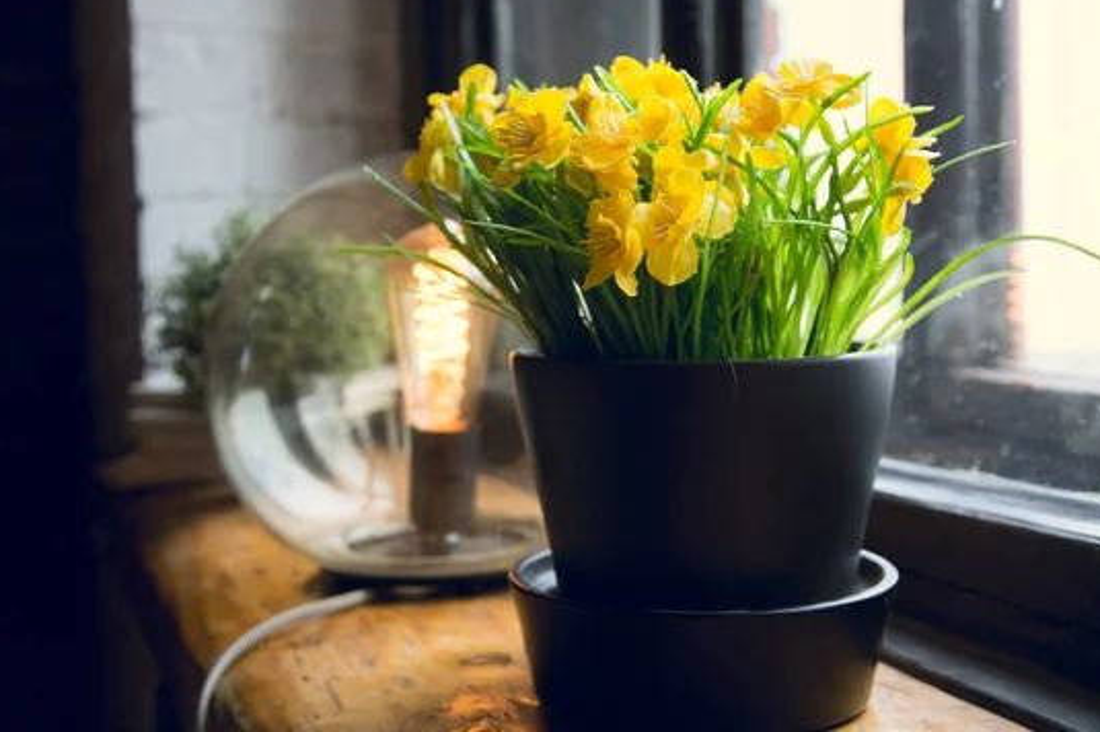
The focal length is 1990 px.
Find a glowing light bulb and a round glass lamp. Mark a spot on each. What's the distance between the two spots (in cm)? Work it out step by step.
Glowing light bulb: pixel (441, 383), depth ≈ 92.4 cm
Round glass lamp: pixel (367, 404), depth ≈ 94.6 cm
Difference in the image plane ≈ 3.8 cm
Depth difference = 94.6 − 92.4 = 2.2 cm
Distance = √(difference in the image plane² + depth difference²) = √(3.8² + 2.2²) = 4.4 cm
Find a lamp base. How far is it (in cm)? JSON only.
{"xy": [436, 550], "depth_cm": 92.4}
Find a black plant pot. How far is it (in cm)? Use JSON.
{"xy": [706, 473], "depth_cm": 69.3}
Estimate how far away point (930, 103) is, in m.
0.885
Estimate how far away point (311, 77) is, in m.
1.383
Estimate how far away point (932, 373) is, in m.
0.893
